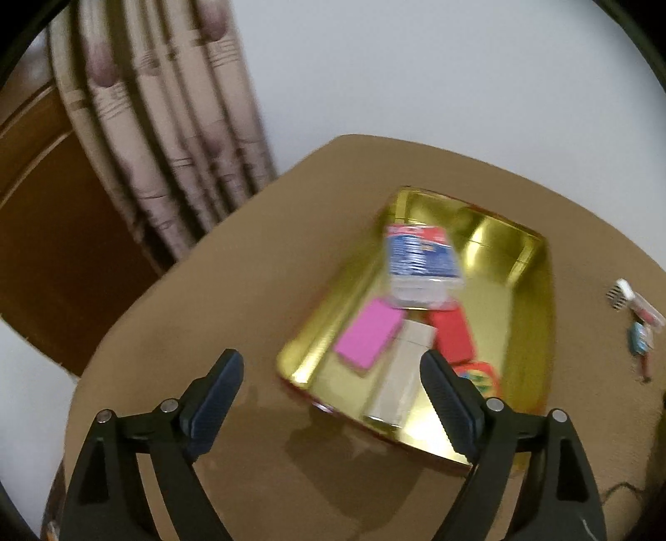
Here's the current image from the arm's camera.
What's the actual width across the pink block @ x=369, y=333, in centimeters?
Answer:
Around 3.3 cm, I'd say.
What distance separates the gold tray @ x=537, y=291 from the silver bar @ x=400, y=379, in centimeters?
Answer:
Around 16.0 cm.
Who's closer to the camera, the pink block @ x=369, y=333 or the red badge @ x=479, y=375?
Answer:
The red badge is closer to the camera.
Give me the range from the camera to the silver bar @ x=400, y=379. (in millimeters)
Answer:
161 mm.
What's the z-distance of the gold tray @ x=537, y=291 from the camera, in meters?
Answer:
It's about 0.186 m away.
